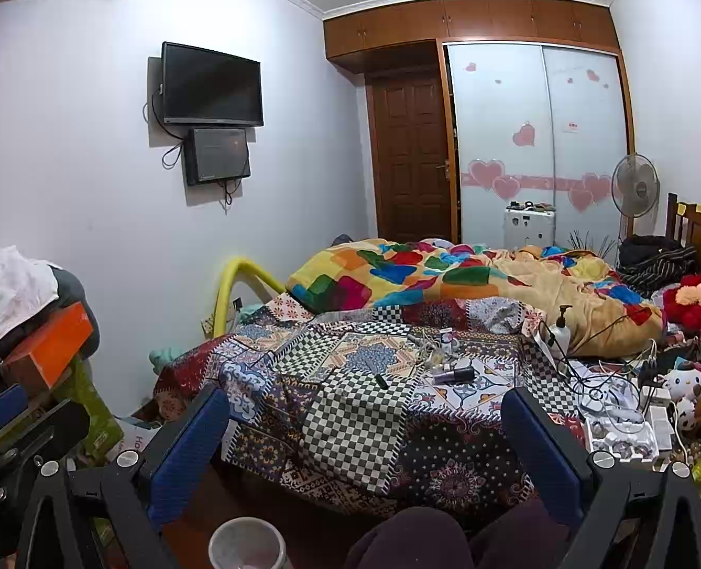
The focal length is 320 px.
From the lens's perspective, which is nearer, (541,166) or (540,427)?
(540,427)

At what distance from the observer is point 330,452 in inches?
22.02

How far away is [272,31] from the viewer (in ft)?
5.527

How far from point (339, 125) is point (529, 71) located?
1.700m

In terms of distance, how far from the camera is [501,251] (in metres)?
1.496

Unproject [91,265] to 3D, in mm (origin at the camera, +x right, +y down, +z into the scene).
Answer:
(-1003, -89, 958)

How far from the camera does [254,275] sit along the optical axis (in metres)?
1.848

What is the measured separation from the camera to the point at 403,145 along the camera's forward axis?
296.1 centimetres

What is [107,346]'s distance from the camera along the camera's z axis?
3.359 ft

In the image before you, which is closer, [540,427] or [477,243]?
[540,427]

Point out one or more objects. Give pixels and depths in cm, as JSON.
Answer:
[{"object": "bed", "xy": [372, 373], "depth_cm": 67.9}, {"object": "colourful quilt", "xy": [456, 274], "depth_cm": 98.4}]

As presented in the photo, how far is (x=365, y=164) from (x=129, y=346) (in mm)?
2768

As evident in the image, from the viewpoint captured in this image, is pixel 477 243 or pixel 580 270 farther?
pixel 477 243

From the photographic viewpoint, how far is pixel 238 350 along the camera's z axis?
2.476ft

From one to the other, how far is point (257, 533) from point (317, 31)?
10.558 ft

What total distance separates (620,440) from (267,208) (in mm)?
1999

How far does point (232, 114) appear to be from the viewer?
1449 millimetres

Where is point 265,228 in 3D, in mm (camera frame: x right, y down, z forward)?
(-520, -347, 1929)
